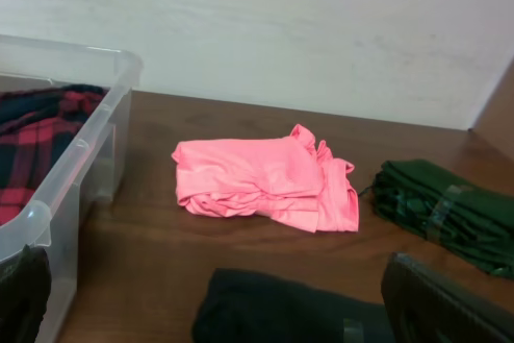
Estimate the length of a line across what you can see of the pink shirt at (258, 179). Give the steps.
Actual size ≈ 18.7 cm
Edges: (176, 181), (345, 177)
Size in the image = √((345 − 176)² + (181 − 177)²) = 169 px
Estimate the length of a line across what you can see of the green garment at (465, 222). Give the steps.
Actual size ≈ 7.7 cm
Edges: (454, 253), (478, 188)
Size in the image = √((478 − 454)² + (253 − 188)²) = 69 px
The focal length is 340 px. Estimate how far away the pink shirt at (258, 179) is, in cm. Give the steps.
Distance from the camera = focal length × actual size ÷ size in the image = 340 × 18.7 ÷ 169 = 37.6 cm
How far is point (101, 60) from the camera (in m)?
0.335
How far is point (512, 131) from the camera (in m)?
0.570
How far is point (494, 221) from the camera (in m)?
0.330
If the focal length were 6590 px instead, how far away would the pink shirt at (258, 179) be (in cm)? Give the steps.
Distance from the camera = focal length × actual size ÷ size in the image = 6590 × 18.7 ÷ 169 = 729.2 cm
